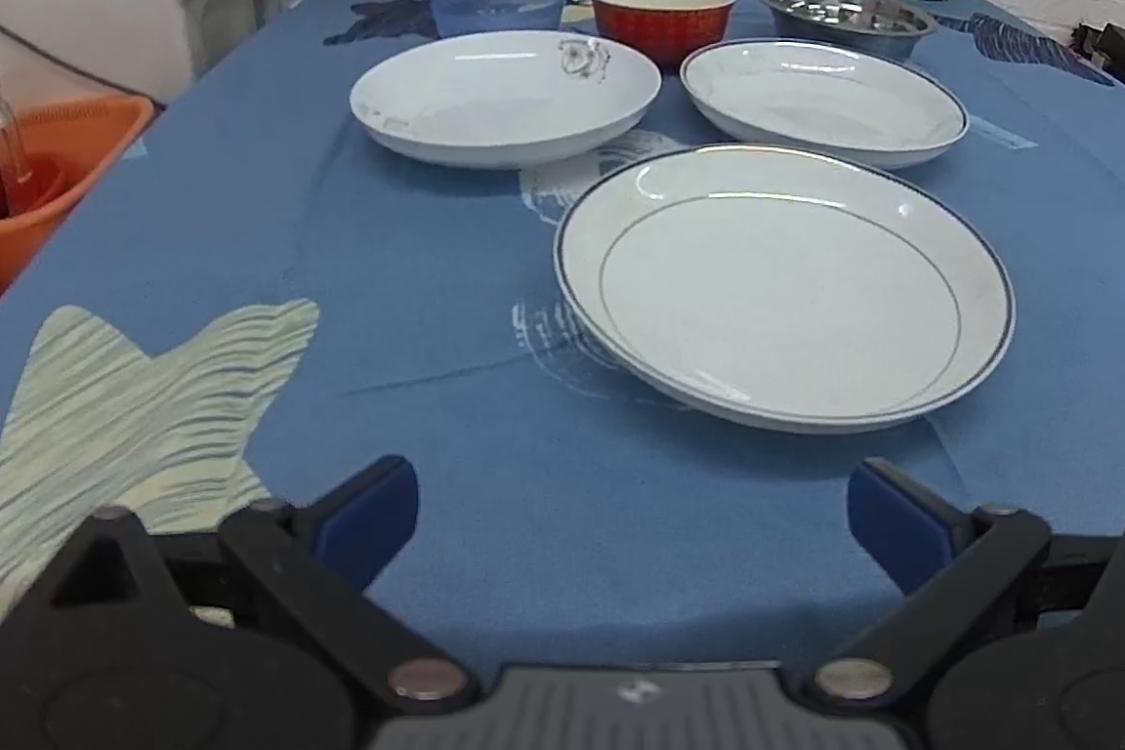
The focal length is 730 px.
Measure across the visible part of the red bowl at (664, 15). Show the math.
Actual span ≈ 9.4 cm
Opposite edges: (594, 14), (728, 26)
Apparent span = √((728 - 594)² + (26 - 14)²) = 135 px
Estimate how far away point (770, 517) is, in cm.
21.1
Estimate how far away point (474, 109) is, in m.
0.431
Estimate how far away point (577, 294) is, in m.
0.248
